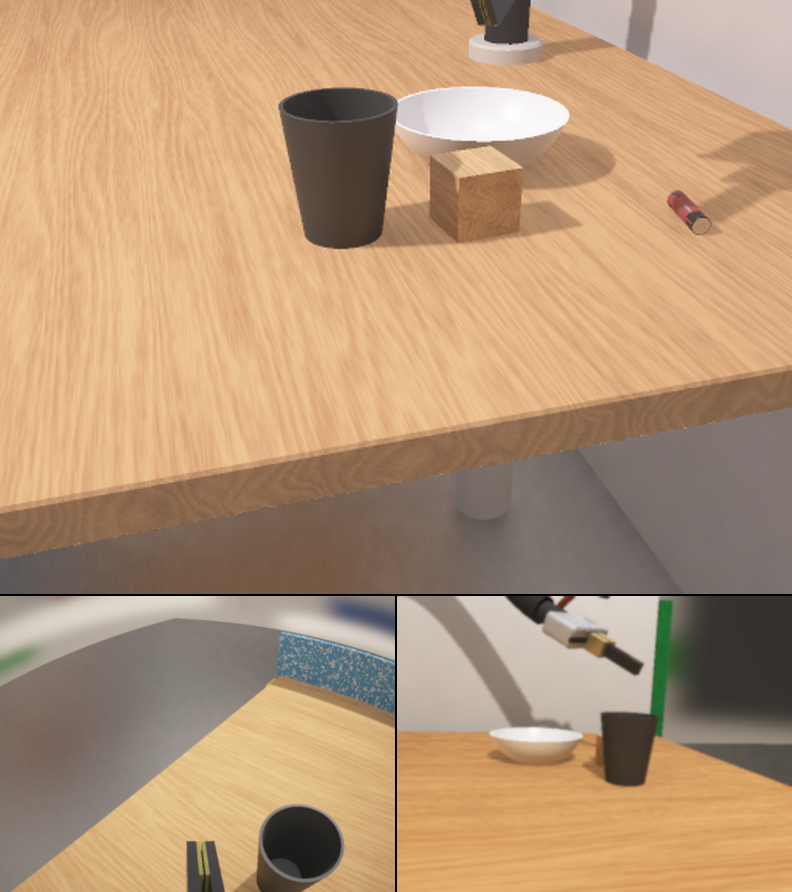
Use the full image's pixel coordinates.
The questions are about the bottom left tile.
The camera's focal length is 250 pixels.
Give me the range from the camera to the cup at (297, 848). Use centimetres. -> About 24.8 centimetres.
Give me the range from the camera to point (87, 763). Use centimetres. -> About 151.1 centimetres.
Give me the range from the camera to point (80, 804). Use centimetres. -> About 123.5 centimetres.
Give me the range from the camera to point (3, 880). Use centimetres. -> About 82.4 centimetres.
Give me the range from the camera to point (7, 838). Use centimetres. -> About 102.3 centimetres.
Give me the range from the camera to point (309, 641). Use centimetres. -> About 57.9 centimetres.
